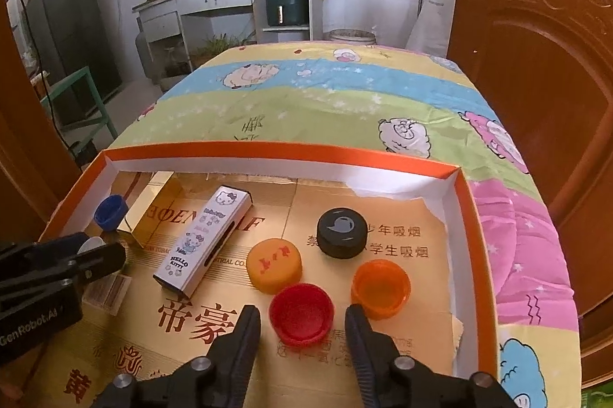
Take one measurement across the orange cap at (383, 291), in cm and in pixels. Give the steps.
Real size ~ 3.0 cm
Edges: (358, 267), (401, 308)
Apparent size = sqrt((401 - 358)**2 + (308 - 267)**2) = 59 px
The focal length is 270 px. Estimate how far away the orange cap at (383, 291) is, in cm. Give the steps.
Depth = focal length * real size / apparent size = 270 * 3.0 / 59 = 13.7 cm
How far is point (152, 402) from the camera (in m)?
0.061
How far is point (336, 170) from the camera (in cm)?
17.5
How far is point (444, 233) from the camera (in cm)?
15.6
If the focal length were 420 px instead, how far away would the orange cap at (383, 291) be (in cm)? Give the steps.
Depth = focal length * real size / apparent size = 420 * 3.0 / 59 = 21.4 cm
